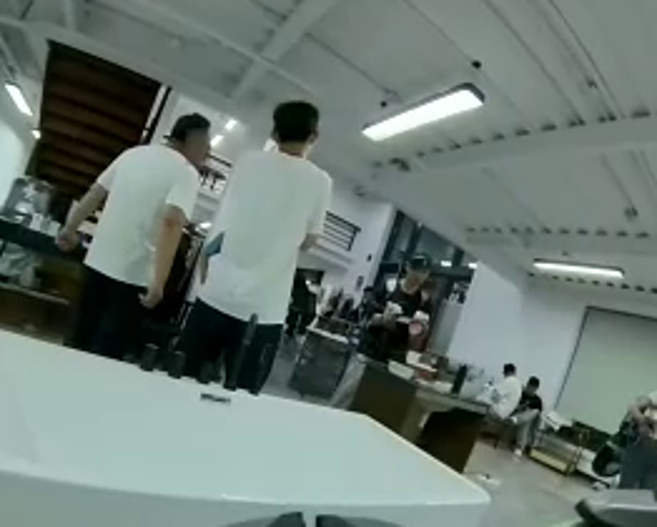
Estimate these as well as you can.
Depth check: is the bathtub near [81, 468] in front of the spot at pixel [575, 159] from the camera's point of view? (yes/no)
Yes
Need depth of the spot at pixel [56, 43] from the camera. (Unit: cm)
Approx. 328.8 centimeters
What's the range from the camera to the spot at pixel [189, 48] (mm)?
Approx. 3407 millimeters
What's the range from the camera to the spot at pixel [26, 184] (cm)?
Approx. 366.8 centimeters
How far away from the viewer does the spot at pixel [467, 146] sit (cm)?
Approx. 361.7 centimeters
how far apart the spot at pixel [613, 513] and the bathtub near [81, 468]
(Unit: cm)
Approx. 65.9 centimeters
